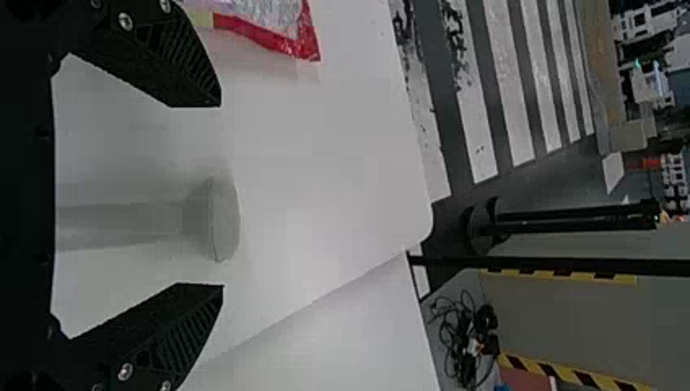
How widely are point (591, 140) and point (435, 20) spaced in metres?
4.046

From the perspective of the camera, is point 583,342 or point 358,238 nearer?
point 358,238

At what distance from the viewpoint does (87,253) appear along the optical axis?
0.834 feet

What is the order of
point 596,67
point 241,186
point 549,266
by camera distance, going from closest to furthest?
point 241,186 < point 549,266 < point 596,67

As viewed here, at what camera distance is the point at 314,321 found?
44.4cm

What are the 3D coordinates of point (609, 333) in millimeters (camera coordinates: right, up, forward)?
(1344, -723, 1818)

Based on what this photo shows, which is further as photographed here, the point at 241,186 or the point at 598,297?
the point at 598,297

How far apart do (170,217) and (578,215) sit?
8.092 feet

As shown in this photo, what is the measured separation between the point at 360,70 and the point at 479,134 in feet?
7.094

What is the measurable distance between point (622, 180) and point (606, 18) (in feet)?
9.459

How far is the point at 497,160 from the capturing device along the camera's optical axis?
8.572 ft

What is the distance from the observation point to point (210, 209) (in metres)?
0.320

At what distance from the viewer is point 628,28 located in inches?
263.88

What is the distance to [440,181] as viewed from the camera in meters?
2.033

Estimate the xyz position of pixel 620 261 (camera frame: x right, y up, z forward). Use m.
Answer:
(0.844, -0.211, 1.094)

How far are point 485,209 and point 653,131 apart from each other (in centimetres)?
590.3

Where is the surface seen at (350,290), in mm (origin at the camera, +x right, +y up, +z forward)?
(0, -135, 493)

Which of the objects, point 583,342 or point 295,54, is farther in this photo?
point 583,342

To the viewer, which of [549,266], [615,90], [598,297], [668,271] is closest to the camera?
[668,271]

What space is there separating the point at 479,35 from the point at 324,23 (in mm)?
2563

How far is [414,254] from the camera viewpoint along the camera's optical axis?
1.796 m

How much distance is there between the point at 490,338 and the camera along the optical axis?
2.173m

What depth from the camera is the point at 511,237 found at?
2689 millimetres
